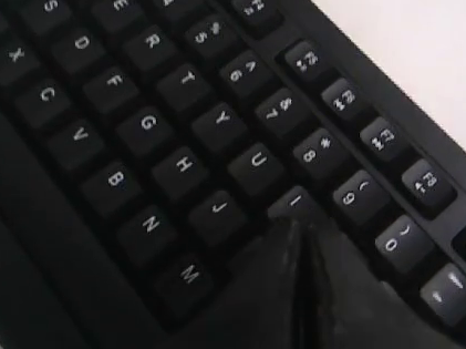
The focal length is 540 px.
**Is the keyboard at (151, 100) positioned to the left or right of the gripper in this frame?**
left

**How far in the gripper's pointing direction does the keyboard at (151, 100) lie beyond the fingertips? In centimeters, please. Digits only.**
7.4

